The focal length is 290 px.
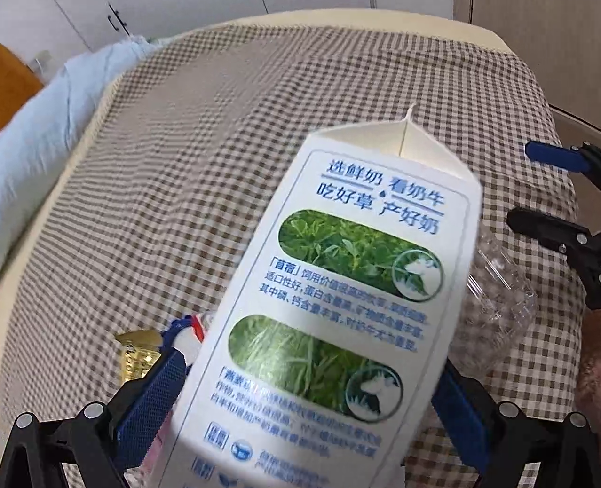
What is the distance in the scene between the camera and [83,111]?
0.46 meters

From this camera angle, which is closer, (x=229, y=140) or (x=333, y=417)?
(x=333, y=417)

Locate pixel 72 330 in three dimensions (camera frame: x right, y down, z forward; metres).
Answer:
(-0.293, 0.103, 0.272)

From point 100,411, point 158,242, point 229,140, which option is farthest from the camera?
point 229,140

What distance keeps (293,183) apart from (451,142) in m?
0.26

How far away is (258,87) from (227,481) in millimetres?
441

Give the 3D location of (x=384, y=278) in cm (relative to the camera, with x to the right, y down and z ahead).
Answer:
(2.4, 0.9, 7.9)

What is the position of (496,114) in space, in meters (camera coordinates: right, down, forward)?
(0.249, -0.172, 0.281)

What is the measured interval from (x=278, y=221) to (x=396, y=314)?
1.82 inches

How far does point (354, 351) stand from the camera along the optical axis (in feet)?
0.24

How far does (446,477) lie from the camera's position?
5.31 inches

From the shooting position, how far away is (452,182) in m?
0.09

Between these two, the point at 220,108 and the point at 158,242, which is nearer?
the point at 158,242

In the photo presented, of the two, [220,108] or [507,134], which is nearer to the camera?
[507,134]

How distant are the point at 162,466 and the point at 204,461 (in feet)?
0.06

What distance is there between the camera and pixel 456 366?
17.7cm

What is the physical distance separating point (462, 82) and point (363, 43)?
0.18 metres

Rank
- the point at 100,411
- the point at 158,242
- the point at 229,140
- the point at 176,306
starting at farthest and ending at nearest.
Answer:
the point at 229,140
the point at 158,242
the point at 176,306
the point at 100,411

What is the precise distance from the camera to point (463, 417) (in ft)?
0.22

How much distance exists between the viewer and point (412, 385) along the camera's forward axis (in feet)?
0.22

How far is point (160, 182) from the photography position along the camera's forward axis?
0.34 meters

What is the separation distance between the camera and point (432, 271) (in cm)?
7.7

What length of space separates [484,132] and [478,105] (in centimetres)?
5.9
